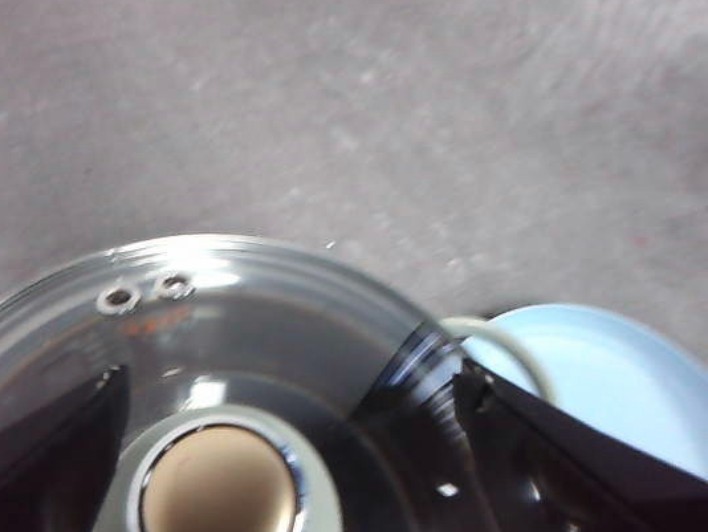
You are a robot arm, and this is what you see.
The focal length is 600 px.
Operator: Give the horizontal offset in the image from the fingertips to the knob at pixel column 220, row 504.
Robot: 20 mm left
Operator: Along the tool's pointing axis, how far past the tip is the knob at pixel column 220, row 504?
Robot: 18 mm
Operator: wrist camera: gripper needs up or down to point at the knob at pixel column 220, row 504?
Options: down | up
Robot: down
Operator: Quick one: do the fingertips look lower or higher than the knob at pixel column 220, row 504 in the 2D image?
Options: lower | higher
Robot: higher
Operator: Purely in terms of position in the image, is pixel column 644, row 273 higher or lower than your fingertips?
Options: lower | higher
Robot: higher
